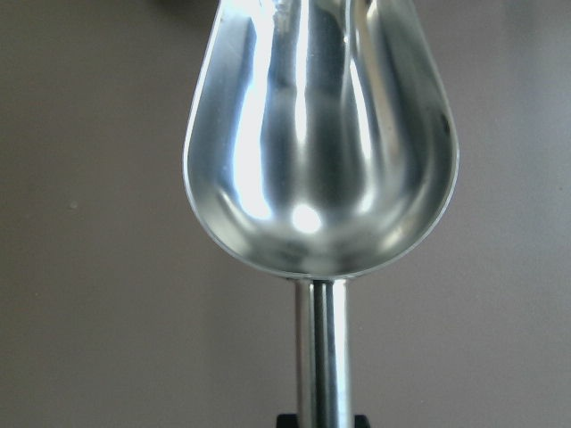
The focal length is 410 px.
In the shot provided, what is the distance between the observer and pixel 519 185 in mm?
342

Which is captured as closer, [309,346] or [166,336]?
[309,346]

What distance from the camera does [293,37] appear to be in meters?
0.148

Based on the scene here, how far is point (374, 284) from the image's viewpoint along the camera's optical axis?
33.5 cm

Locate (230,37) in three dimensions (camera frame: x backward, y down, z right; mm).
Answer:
(-147, -63, -20)

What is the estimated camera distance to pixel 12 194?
31.4 cm

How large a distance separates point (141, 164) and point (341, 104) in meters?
0.219

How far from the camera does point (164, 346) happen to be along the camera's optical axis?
32.4 centimetres

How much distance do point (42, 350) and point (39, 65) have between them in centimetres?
21.9

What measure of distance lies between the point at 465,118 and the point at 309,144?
0.245 meters

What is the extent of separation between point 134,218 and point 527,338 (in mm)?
336

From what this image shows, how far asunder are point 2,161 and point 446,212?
1.151 feet

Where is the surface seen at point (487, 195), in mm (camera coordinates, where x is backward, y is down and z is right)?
(-340, -14, 166)

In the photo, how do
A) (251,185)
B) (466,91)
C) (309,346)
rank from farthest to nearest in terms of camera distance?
(466,91)
(251,185)
(309,346)

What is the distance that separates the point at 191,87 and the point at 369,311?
0.228m

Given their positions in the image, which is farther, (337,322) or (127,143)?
(127,143)

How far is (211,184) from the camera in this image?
0.139 m

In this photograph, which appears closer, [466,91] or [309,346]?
[309,346]

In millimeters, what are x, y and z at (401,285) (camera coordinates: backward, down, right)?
(-337, 60, 94)

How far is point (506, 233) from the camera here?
34.2 centimetres

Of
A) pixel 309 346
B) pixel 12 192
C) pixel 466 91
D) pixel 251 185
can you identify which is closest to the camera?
pixel 309 346

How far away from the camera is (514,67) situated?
0.341 metres

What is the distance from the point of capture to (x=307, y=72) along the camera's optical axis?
0.485 feet
